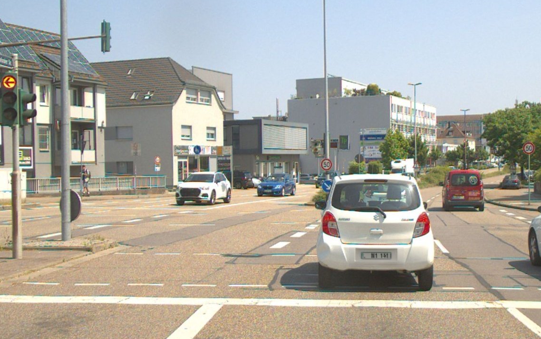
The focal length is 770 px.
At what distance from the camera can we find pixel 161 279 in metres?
11.5

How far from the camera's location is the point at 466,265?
526 inches

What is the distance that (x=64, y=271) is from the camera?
12592mm

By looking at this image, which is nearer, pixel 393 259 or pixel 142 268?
pixel 393 259

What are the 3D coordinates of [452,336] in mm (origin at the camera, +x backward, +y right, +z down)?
(-7390, 1776, 1553)

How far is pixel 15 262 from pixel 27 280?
6.39 ft

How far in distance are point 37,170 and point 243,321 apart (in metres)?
47.2

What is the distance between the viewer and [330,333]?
7642 mm

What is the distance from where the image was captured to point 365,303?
9.45 metres

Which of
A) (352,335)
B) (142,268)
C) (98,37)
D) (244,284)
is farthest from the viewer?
(98,37)

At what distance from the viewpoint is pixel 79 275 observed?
1205 centimetres

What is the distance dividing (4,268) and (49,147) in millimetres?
46746

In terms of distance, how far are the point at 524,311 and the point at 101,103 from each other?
57.2 m

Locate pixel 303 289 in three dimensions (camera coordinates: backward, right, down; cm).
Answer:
(-1044, 45, 156)

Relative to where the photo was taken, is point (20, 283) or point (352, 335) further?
point (20, 283)

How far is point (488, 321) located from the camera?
26.4 ft

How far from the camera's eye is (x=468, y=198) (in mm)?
33132

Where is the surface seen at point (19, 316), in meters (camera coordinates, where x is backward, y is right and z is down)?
(-8.53, -2.72, 1.52)

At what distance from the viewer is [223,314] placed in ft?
28.1

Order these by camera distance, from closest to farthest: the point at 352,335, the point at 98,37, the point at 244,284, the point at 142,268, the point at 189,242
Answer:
the point at 352,335
the point at 244,284
the point at 142,268
the point at 189,242
the point at 98,37

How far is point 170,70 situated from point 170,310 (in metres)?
68.9

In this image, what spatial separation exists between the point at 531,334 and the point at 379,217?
2.99 meters

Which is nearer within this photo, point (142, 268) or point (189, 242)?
point (142, 268)
